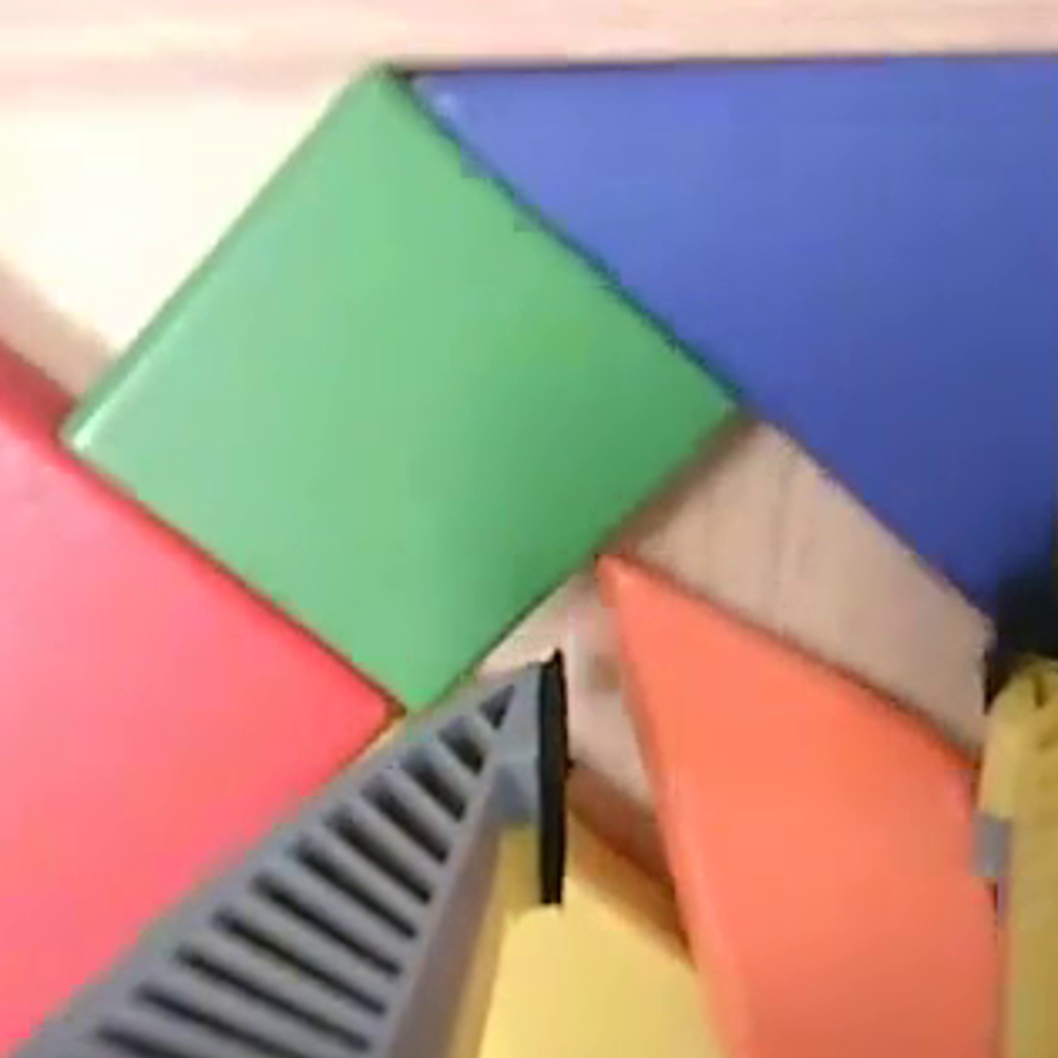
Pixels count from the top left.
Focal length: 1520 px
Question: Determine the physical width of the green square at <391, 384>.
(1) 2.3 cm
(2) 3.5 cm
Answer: (2)

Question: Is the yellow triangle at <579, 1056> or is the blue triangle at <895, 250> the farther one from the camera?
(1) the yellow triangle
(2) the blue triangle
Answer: (1)

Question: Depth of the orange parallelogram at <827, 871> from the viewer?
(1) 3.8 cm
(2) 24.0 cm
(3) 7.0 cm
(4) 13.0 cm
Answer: (4)

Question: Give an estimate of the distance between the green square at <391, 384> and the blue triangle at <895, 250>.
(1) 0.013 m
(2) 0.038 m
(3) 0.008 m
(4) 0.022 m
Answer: (2)

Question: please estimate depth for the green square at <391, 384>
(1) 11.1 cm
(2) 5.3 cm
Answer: (1)

